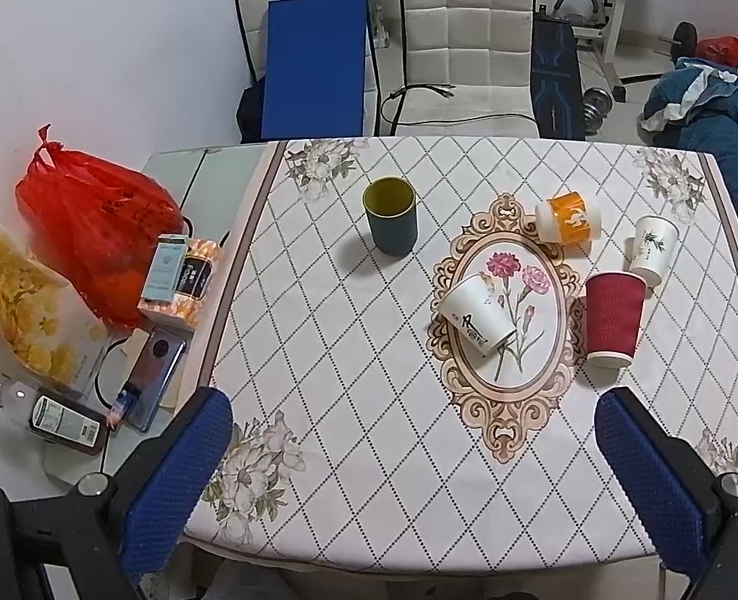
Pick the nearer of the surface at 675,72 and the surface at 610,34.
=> The surface at 675,72.
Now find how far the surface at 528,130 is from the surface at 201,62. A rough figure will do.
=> Roughly 96 cm.
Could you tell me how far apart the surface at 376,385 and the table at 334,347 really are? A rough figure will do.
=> Roughly 8 cm.
